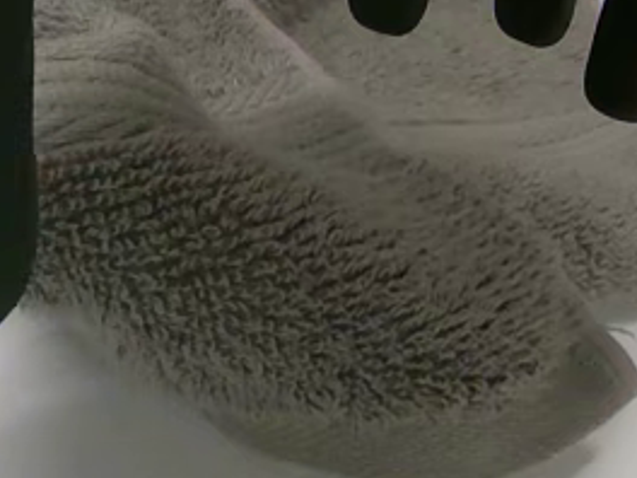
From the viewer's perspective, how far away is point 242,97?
20.3cm

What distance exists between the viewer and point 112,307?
133 millimetres

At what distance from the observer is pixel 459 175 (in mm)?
197

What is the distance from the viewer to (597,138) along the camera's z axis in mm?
268

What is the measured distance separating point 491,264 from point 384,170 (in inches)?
1.16

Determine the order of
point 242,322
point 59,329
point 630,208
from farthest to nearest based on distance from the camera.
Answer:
point 630,208, point 59,329, point 242,322

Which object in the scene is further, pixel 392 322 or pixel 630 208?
pixel 630 208

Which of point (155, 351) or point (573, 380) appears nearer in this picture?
point (155, 351)

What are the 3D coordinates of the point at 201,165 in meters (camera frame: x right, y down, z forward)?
(-0.016, -0.010, 0.134)

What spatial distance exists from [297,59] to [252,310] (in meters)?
0.095

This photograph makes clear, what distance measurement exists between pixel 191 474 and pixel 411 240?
2.13 inches

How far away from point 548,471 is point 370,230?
0.260 feet

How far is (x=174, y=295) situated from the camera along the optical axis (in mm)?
133

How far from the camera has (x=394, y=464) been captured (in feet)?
0.549

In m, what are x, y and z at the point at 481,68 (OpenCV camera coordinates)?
(0.051, -0.053, 0.297)

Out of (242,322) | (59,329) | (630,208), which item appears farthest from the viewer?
(630,208)

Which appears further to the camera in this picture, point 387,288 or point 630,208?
point 630,208

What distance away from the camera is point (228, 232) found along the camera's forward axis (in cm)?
13.4

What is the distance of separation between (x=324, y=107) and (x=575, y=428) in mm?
84

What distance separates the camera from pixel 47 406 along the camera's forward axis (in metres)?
0.160

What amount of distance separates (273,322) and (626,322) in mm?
133

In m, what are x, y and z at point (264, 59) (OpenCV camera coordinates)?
(-0.012, -0.040, 0.214)

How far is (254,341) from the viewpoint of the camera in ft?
0.458
